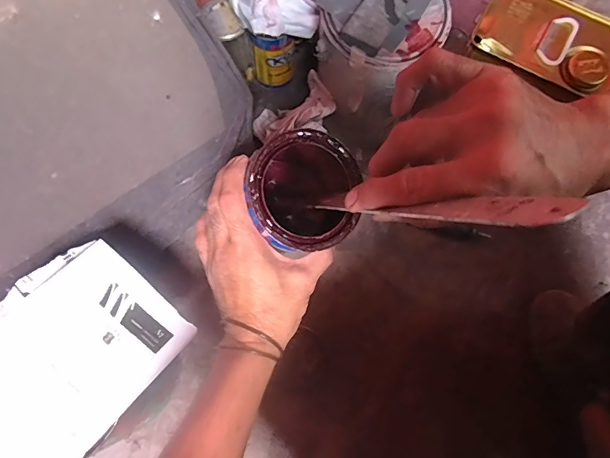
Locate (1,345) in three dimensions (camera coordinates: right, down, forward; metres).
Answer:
(-0.307, 0.118, 0.441)

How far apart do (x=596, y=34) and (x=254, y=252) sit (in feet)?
1.464

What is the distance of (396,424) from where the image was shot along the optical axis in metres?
0.618

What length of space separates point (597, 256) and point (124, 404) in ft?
2.189

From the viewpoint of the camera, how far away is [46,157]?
50.2cm

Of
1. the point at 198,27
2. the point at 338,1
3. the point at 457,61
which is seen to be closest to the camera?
the point at 457,61

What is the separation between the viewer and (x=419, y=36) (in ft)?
1.754

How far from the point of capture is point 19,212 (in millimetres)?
520

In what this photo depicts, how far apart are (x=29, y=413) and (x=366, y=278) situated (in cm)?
44.1

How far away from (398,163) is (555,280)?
48.8cm

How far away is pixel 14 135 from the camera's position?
475 millimetres

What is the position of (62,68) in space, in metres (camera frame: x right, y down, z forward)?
(-0.254, -0.168, 0.456)

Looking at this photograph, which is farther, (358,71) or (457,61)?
(358,71)

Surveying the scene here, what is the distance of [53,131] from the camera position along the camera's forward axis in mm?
490

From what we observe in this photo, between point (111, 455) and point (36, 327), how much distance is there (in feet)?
0.849

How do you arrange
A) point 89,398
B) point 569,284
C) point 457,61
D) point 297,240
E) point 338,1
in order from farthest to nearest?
point 569,284 → point 338,1 → point 89,398 → point 297,240 → point 457,61

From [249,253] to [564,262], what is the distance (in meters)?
0.518

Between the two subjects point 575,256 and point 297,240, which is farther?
point 575,256

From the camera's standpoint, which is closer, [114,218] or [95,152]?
[95,152]

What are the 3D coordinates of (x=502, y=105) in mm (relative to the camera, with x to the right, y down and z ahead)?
(105, -66, 231)

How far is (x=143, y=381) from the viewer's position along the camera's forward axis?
0.441 m

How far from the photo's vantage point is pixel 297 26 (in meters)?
0.602

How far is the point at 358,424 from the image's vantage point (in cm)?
62.0
